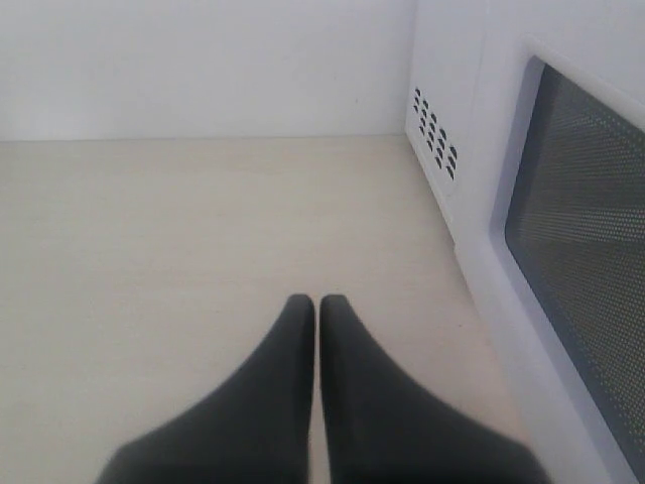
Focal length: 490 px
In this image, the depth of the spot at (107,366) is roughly fourteen inches.
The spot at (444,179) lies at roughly nineteen inches from the camera.
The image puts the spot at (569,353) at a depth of eleven inches.
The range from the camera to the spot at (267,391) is three inches.
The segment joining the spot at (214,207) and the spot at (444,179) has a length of ten inches.
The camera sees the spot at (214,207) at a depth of twenty-one inches.
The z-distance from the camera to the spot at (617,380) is nine inches.
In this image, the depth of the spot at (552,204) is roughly eleven inches.
